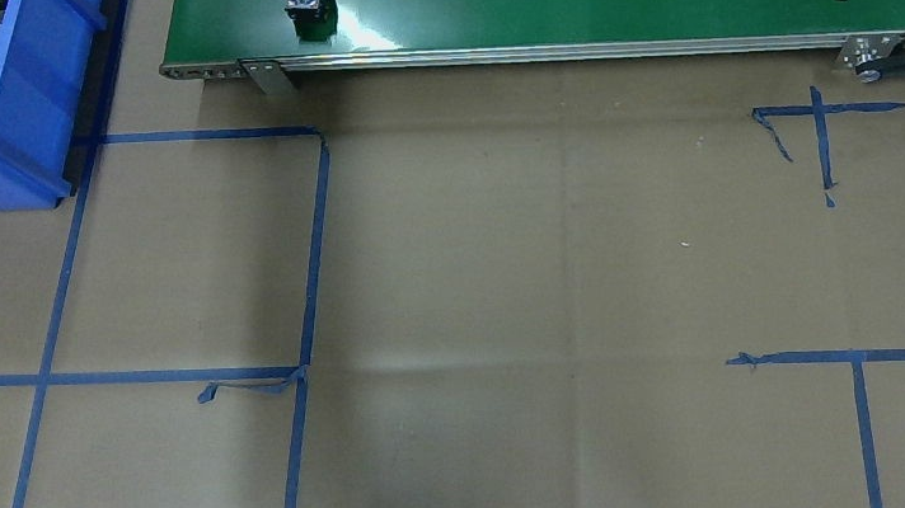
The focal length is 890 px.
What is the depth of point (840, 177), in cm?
84.4
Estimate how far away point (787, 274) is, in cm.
80.8
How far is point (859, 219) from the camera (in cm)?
83.0
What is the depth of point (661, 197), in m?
0.845
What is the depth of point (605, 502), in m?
0.740
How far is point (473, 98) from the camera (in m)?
0.904
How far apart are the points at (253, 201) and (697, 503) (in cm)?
49.5
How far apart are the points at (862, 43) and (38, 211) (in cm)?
81.9
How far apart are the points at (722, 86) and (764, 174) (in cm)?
10.0
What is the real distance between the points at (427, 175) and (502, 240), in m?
0.101
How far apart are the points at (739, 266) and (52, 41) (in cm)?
69.4
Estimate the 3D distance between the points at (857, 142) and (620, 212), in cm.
24.1
